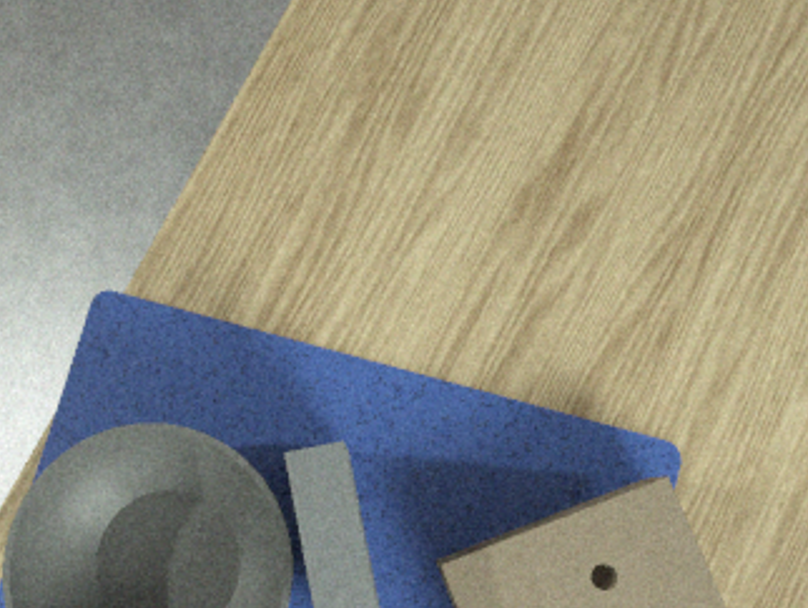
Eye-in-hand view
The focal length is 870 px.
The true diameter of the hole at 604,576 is 1.5 cm.
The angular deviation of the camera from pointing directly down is 14 degrees.
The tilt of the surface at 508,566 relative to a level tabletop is 0 degrees.
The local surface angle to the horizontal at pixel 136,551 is 0 degrees.
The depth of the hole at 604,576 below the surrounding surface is 1.8 cm.
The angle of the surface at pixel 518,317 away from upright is 90 degrees.
